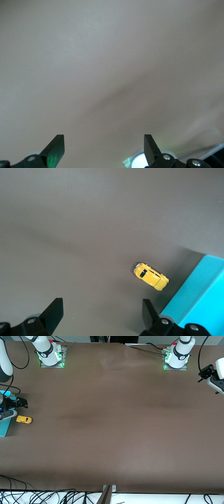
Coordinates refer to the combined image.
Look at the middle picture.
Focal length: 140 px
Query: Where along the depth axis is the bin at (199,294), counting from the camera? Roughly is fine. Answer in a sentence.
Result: Its depth is about 32 cm.
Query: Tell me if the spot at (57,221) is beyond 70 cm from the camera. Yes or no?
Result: No.
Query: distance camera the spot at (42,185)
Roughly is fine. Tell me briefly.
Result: Close to 37 cm.
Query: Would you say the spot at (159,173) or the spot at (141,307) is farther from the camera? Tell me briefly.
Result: The spot at (141,307), by depth.
